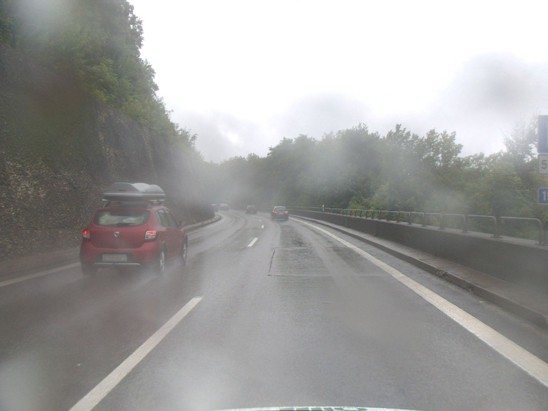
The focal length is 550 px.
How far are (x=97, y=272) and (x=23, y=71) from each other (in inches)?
416

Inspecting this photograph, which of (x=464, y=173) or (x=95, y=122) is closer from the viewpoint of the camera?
(x=464, y=173)

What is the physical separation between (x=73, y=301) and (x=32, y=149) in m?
8.55

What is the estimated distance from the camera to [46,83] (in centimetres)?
2006

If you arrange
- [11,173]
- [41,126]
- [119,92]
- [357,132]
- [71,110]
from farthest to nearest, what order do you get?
[357,132] → [119,92] → [71,110] → [41,126] → [11,173]

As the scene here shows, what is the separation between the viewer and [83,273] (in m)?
10.4

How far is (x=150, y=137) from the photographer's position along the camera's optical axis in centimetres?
3617

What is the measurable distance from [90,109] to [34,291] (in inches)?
638

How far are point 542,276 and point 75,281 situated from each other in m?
8.00

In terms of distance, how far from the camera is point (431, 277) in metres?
11.9

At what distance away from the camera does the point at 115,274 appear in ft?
34.1

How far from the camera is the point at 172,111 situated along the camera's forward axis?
151ft

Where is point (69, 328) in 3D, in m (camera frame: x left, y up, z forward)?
(3.74, -2.14, 10.28)

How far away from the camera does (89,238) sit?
34.2 feet

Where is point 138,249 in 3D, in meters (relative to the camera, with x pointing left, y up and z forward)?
(2.55, -0.79, 10.51)

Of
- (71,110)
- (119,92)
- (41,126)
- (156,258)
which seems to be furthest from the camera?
(119,92)

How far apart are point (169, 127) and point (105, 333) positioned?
34.0 metres

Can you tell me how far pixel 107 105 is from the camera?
27.4 meters

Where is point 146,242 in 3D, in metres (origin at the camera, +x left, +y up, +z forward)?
(2.44, -0.68, 10.70)

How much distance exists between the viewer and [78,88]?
23.8 meters

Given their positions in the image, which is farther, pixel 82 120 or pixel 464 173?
pixel 82 120

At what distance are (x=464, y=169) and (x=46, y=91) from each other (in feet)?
51.0

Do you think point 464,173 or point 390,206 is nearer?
point 464,173
